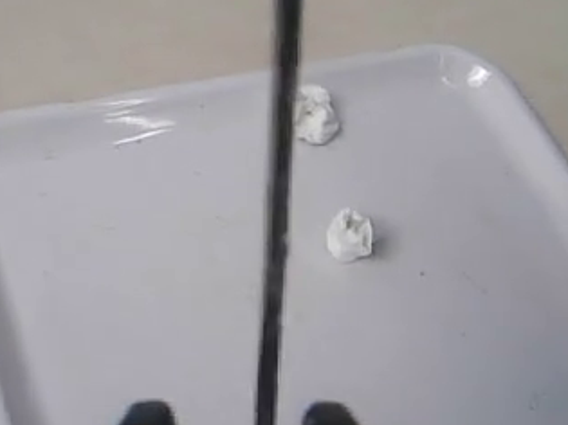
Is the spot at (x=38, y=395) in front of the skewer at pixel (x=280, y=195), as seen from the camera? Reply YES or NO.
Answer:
YES.
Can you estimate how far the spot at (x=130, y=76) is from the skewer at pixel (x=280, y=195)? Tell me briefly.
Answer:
It comes to 89 millimeters.
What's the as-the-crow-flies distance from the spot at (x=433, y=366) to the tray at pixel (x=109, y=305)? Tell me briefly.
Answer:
Roughly 120 millimeters in a straight line.
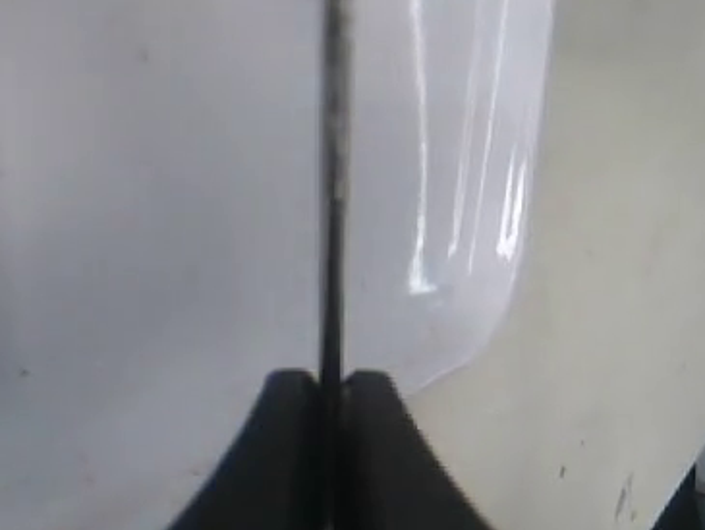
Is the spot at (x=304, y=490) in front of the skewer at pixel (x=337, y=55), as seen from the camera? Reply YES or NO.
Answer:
YES.
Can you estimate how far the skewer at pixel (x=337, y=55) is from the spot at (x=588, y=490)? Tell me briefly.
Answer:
It comes to 280 millimeters.
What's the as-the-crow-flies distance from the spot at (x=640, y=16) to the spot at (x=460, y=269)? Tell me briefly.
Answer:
Roughly 149 millimeters in a straight line.
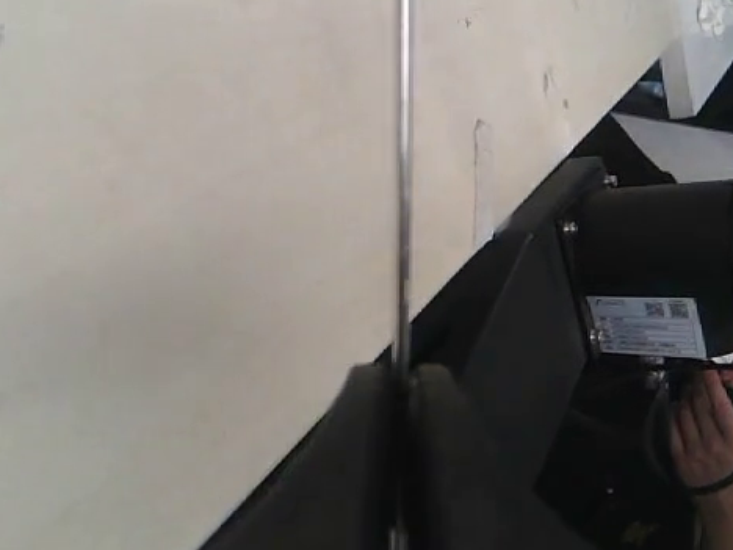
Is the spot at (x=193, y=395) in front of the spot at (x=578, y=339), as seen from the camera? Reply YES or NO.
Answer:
YES.
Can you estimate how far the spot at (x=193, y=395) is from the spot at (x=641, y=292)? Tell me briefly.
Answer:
It comes to 269 millimeters.
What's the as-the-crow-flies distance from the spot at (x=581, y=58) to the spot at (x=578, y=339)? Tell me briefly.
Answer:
Roughly 214 millimeters in a straight line.
